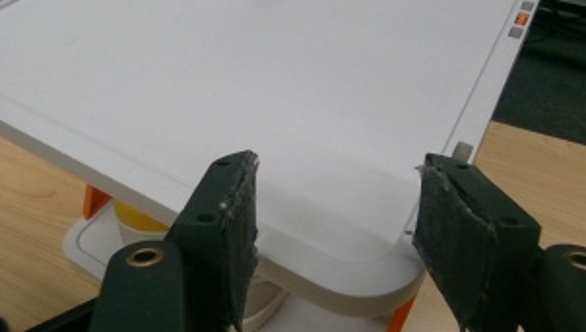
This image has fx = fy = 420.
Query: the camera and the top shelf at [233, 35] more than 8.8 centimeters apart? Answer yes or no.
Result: Yes.
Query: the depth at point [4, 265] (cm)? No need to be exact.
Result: 31 centimeters.
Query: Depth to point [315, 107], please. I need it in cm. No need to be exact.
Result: 16 centimeters.
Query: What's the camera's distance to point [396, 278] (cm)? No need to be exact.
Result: 11 centimeters.
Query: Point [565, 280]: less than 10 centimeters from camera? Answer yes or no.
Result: Yes.
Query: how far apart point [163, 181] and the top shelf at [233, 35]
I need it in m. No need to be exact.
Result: 0.09 meters.
